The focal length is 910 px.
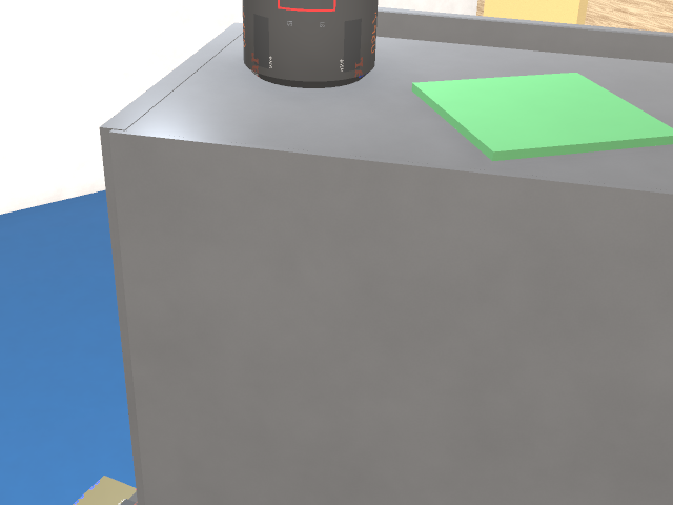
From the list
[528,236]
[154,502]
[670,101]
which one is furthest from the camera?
[154,502]

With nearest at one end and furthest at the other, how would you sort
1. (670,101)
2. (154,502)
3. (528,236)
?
(528,236), (670,101), (154,502)

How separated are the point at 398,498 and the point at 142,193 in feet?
0.744

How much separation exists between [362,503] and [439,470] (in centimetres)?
5.4

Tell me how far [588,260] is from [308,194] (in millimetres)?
139

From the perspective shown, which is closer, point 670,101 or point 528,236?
point 528,236

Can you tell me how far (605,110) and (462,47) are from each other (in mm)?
149

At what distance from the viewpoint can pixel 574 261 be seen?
436 millimetres

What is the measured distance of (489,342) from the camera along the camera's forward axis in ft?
1.533

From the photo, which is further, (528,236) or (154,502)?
(154,502)

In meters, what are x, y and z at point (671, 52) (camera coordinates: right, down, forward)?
(0.271, -0.162, 0.730)

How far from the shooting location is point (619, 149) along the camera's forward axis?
457mm

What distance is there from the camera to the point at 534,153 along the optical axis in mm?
444

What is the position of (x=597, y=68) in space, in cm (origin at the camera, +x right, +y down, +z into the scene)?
(16.8, -11.8, 58.2)

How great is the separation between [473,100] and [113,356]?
6.731 ft

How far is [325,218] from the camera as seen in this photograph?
0.454m

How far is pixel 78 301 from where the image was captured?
2.647 m

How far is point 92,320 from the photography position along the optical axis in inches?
100.84

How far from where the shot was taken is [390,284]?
1.522 feet

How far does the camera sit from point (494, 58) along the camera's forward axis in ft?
1.953

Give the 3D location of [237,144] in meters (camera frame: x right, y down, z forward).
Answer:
(-0.048, -0.053, 0.448)

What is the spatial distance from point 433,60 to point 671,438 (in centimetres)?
27.3
